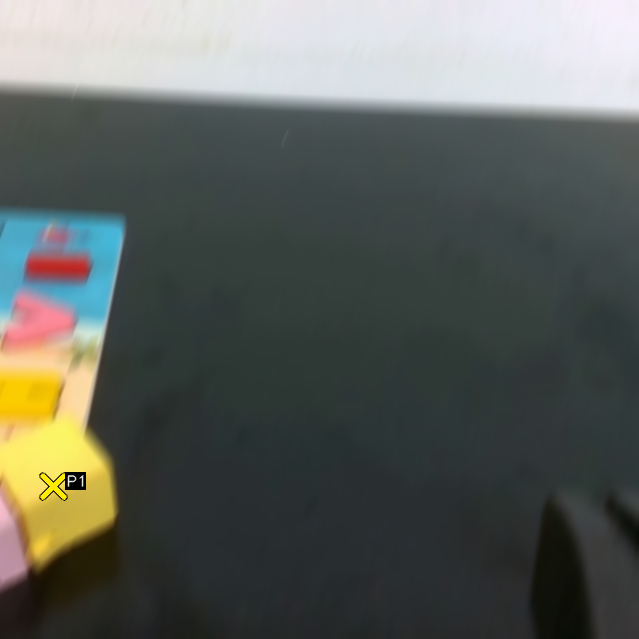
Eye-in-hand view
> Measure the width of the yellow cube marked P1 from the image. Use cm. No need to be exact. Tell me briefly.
About 3 cm across.
